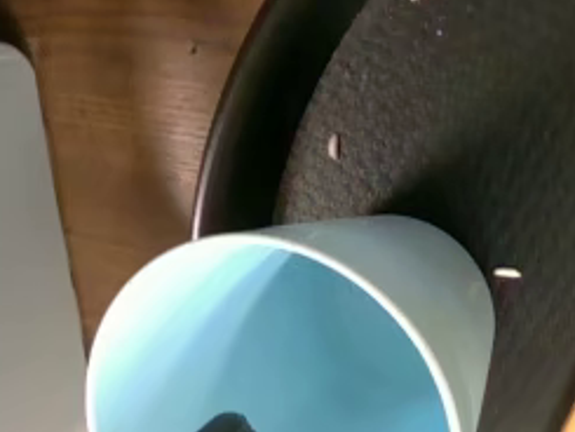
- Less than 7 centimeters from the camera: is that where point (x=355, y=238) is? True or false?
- False
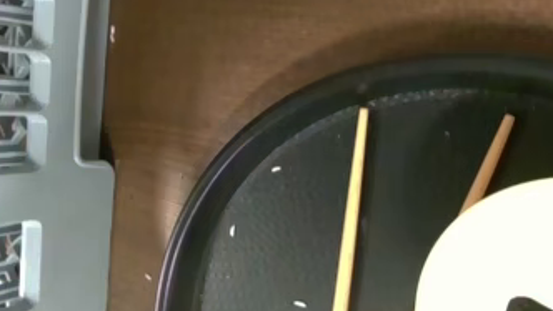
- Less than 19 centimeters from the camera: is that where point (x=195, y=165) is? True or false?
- False
